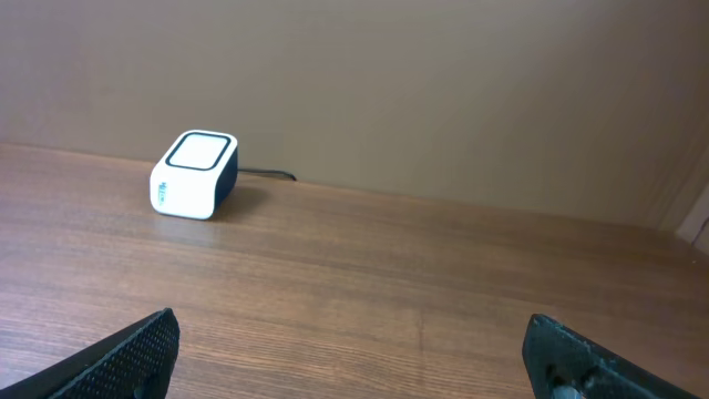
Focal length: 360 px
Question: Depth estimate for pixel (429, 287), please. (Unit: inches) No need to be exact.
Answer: approx. 16 in

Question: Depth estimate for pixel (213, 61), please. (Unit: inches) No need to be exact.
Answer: approx. 22 in

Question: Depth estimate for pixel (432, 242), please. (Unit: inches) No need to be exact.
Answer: approx. 20 in

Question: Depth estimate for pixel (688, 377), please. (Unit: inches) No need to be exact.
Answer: approx. 13 in

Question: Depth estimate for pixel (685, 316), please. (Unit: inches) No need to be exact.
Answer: approx. 16 in

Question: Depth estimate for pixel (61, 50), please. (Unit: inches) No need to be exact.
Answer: approx. 23 in

